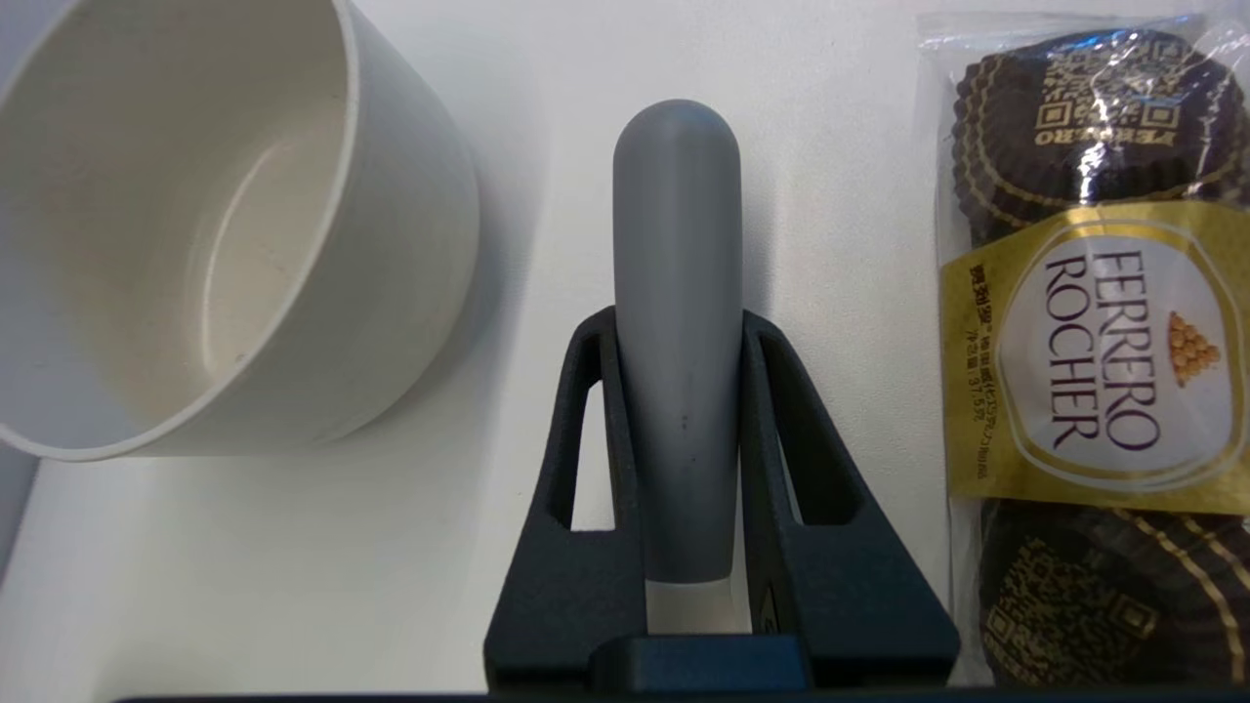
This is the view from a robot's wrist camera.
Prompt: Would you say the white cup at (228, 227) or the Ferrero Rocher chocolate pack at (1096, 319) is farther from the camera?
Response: the white cup

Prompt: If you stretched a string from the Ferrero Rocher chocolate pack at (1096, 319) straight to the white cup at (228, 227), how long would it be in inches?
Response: 8.7 inches

